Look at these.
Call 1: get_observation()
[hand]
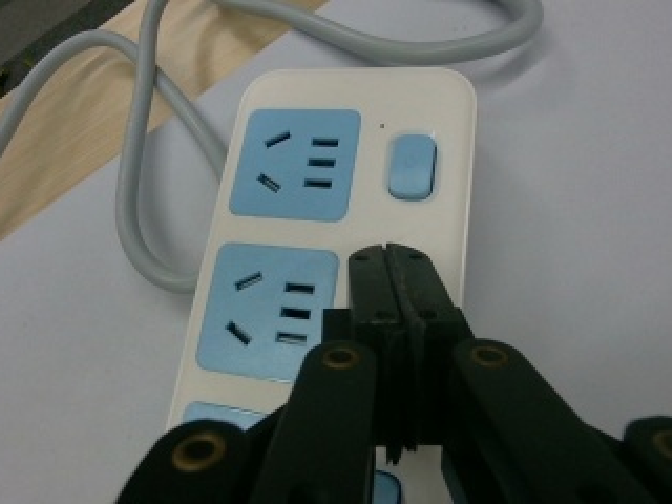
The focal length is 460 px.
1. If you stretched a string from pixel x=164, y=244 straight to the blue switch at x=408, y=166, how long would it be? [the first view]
about 9 cm
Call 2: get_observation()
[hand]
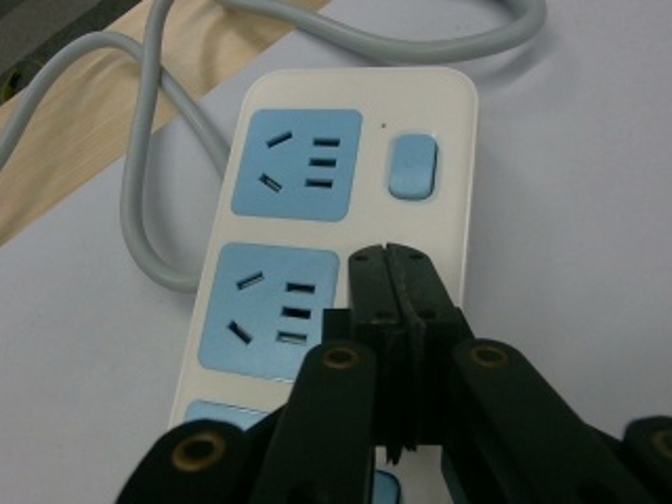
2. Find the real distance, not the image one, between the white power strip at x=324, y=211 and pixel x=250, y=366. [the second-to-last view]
about 4 cm
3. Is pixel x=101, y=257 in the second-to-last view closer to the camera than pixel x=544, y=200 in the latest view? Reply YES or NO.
NO
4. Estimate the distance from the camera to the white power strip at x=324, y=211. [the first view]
about 12 cm
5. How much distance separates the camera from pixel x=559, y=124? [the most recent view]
about 15 cm
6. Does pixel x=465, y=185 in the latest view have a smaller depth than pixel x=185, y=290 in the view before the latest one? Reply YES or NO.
YES
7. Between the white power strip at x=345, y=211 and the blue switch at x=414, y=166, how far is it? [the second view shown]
about 2 cm
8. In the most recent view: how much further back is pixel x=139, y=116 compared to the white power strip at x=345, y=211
about 5 cm
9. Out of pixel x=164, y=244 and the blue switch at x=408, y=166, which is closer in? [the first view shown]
the blue switch at x=408, y=166
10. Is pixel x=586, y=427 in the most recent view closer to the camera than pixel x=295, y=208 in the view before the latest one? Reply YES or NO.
YES
